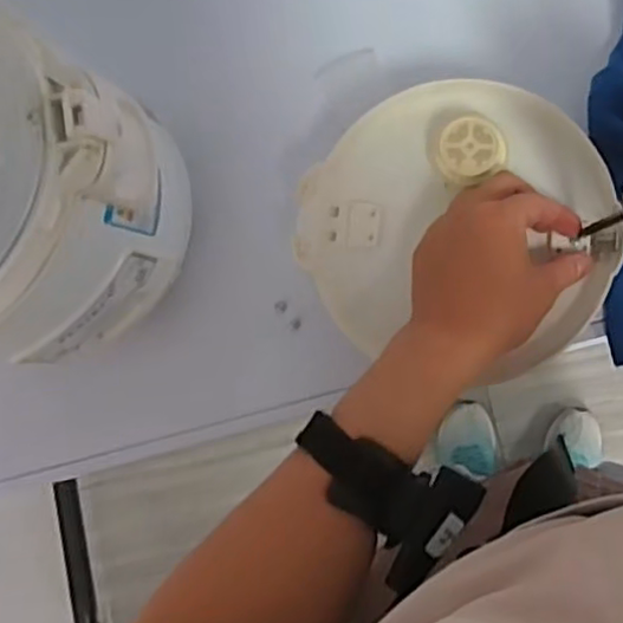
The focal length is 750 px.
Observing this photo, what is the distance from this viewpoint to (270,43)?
588 millimetres

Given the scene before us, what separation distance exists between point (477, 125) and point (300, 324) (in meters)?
0.193

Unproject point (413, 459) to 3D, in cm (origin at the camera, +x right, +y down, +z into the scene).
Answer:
(5.7, 7.8, 41.4)

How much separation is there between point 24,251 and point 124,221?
0.071m

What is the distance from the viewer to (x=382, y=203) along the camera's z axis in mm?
526

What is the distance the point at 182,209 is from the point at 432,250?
0.183 meters

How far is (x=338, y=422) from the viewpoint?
1.385ft

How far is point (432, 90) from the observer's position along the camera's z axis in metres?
0.514

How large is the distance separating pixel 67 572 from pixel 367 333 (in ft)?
4.104

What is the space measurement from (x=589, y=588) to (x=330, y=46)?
43.5 cm

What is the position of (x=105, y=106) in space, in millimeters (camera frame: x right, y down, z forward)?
(-104, -110, 422)

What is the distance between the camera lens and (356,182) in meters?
0.528

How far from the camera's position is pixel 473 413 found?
1448mm

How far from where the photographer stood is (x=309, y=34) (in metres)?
0.579

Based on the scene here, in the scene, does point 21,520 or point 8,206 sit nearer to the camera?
point 8,206

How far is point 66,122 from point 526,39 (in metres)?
0.339

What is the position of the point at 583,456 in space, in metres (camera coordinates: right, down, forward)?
(0.520, 0.278, 1.398)

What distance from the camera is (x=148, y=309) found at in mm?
548

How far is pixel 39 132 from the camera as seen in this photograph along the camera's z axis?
400mm
